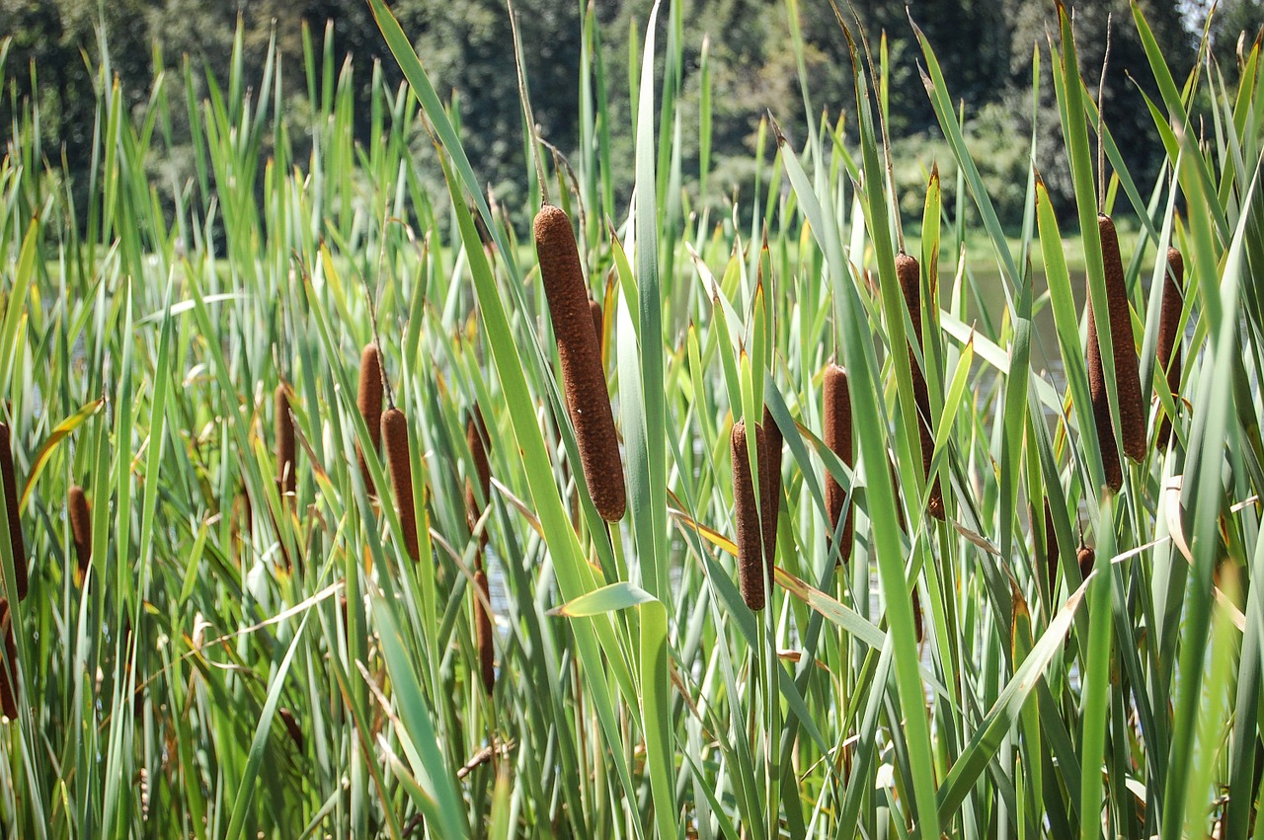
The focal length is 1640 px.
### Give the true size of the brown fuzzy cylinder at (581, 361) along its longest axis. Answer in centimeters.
17.0 centimeters.

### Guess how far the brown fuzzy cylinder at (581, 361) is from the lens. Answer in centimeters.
86.2 centimeters.

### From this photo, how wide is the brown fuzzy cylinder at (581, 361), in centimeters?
2.0 centimeters.

